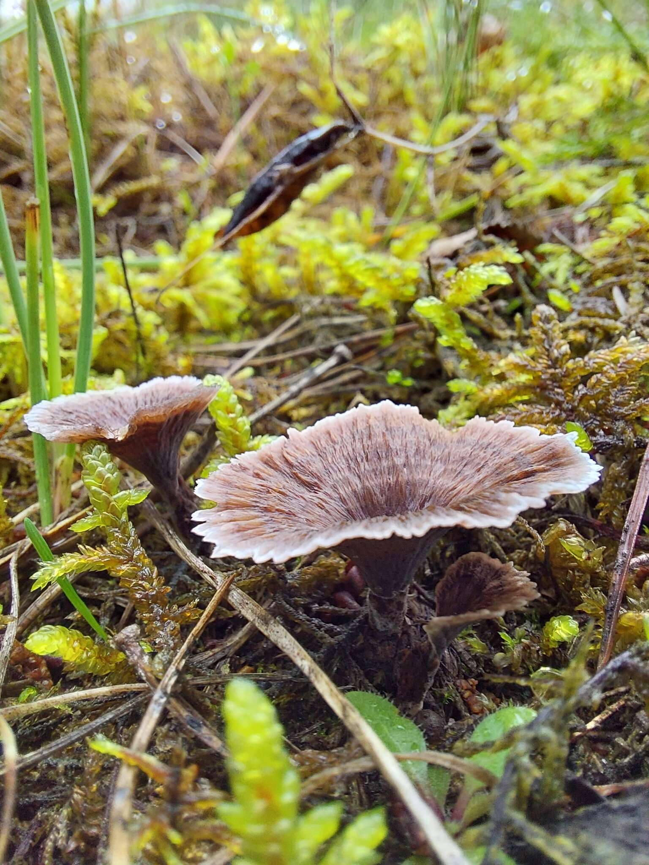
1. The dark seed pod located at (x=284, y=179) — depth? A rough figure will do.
Roughly 0.11 meters.
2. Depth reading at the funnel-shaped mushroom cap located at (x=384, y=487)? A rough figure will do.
Around 0.08 meters.
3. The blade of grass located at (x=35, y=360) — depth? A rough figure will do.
Its depth is about 0.09 meters.
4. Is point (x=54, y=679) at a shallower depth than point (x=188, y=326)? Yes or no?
Yes.
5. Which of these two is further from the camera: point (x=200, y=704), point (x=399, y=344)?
Looks like point (x=399, y=344).
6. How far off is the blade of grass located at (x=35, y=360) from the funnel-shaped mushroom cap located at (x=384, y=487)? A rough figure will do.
I'd say 0.04 meters.
